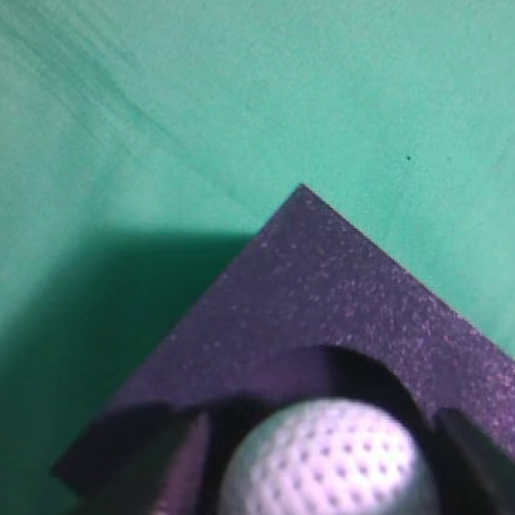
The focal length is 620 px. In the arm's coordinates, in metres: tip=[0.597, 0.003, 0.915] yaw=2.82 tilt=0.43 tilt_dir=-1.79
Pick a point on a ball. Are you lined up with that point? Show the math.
Ball: pixel (330, 500)
Where the gripper would land: (316, 402)
Gap right in the image ≈ 0.003 m
Gap up in the image ≈ -0.011 m
Image right, in the arm's axes = (cos(yaw), sin(yaw)) = (cos(2.82), sin(2.82)) = (-0.949, 0.316)
Image up, in the arm's axes = (-sin(yaw), cos(yaw)) = (-0.316, -0.949)
Move = gap right * image right + gap up * image up = 0.003 * (-0.949, 0.316) + (-0.011) * (-0.316, -0.949) = (0.001, 0.011) m
New position = tip + move = (0.597, 0.003) + (0.001, 0.011) = (0.598, 0.014) m
Distance to move = sqrt(0.001^2 + 0.011^2) = 0.011 m
Lined up (within 0.02 m)? 0.011 < 0.02, so yes
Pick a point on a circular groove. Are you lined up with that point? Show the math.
Circular groove: pixel (351, 370)
Where the gripper would land: (316, 402)
Gap right in the image ≈ 0.007 m
Gap up in the image ≈ 0.005 m
Image right, in the arm's axes = (cos(yaw), sin(yaw)) = (cos(2.82), sin(2.82)) = (-0.949, 0.316)
Image up, in the arm's axes = (-sin(yaw), cos(yaw)) = (-0.316, -0.949)
Move = gap right * image right + gap up * image up = 0.007 * (-0.949, 0.316) + 0.005 * (-0.316, -0.949) = (-0.008, -0.003) m
New position = tip + move = (0.597, 0.003) + (-0.008, -0.003) = (0.589, 0.000) m
Distance to move = sqrt((-0.008)^2 + (-0.003)^2) = 0.009 m
Lined up (within 0.02 m)? 0.009 < 0.02, so yes
